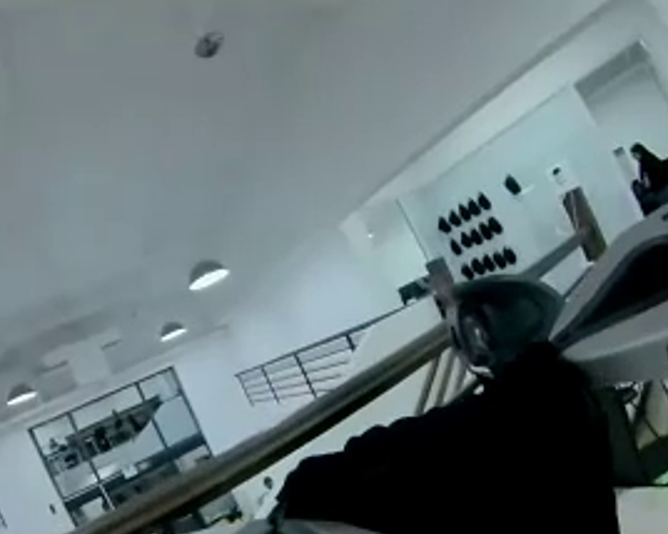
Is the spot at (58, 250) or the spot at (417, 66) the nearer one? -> the spot at (417, 66)
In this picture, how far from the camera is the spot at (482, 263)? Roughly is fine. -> about 17 feet
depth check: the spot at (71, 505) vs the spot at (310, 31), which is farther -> the spot at (71, 505)
